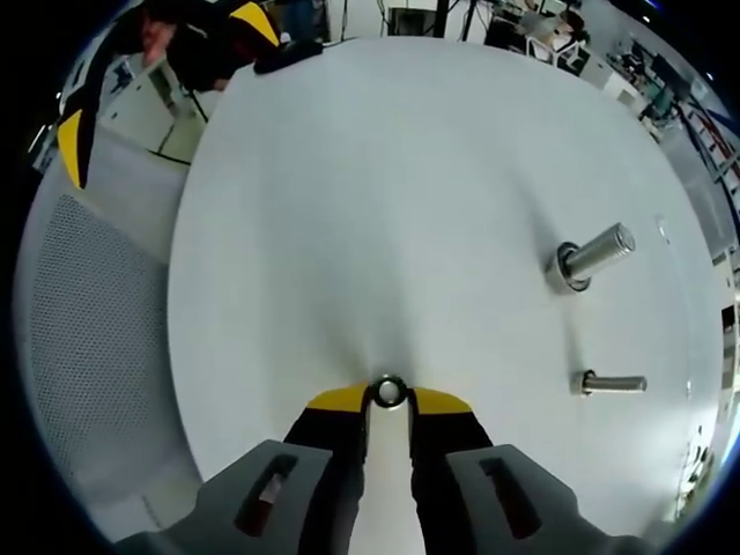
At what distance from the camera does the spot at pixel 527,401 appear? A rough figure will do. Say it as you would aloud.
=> eleven centimetres
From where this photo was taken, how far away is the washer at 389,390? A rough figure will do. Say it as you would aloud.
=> twelve centimetres
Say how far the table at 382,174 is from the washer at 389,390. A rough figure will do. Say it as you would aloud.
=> fourteen centimetres
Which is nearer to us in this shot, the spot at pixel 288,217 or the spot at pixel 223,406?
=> the spot at pixel 223,406
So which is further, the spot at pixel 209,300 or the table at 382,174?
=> the table at 382,174
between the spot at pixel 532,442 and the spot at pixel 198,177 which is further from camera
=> the spot at pixel 198,177
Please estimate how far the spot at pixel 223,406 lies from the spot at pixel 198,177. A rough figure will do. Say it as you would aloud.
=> nineteen centimetres
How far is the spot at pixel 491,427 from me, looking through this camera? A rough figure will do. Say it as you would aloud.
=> eleven centimetres
